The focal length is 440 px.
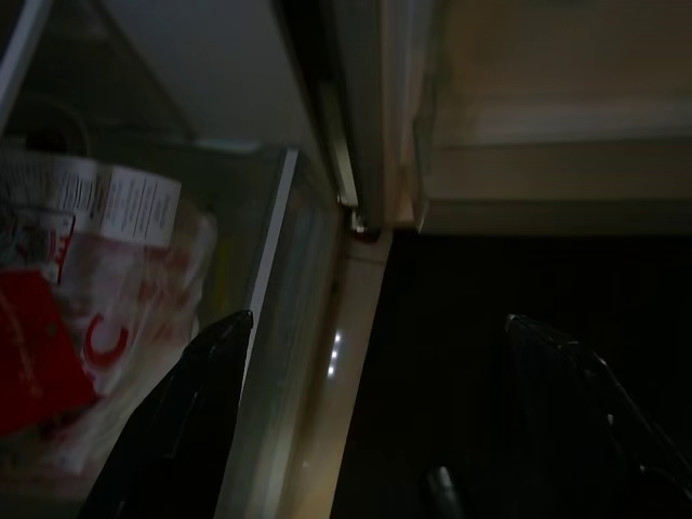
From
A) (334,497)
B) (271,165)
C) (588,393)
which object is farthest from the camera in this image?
(334,497)

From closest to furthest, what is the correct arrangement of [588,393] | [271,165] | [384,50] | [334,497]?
[588,393] → [384,50] → [271,165] → [334,497]

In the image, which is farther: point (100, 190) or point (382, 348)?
point (382, 348)

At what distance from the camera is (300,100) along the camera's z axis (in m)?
0.399

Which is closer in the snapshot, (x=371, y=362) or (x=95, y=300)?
(x=95, y=300)

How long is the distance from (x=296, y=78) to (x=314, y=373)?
525 mm

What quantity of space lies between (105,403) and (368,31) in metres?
0.357

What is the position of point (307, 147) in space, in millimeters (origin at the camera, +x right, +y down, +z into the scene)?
(-46, -121, 483)

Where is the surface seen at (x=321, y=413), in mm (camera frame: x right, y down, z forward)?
(-49, 269, 764)

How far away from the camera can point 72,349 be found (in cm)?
35.3

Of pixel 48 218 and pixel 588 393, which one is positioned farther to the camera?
pixel 48 218

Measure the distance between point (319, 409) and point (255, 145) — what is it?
0.475m

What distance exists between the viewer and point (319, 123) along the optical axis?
44.3cm

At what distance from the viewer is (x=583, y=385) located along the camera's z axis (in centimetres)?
8.1

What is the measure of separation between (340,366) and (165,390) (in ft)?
2.341

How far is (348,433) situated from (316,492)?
10.8 cm

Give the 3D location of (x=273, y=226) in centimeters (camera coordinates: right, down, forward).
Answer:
(-8.2, -3.4, 47.5)

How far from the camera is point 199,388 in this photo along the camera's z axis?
0.260ft

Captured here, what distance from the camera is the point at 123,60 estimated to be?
0.367 metres

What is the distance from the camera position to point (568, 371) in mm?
86

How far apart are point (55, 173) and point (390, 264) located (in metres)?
0.553

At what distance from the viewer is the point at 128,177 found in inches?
14.39

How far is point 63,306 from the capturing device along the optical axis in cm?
35.8
